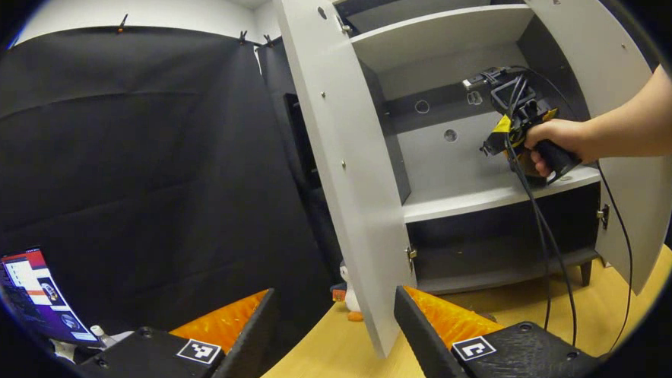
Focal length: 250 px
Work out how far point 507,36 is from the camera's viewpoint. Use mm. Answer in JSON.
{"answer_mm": 404}
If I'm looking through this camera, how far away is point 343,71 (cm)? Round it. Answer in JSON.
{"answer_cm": 36}
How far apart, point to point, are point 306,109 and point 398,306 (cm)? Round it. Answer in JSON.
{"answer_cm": 22}
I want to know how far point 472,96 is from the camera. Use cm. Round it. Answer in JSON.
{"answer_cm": 58}
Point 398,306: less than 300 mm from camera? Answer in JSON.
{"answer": true}
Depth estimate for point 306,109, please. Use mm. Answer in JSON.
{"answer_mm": 241}
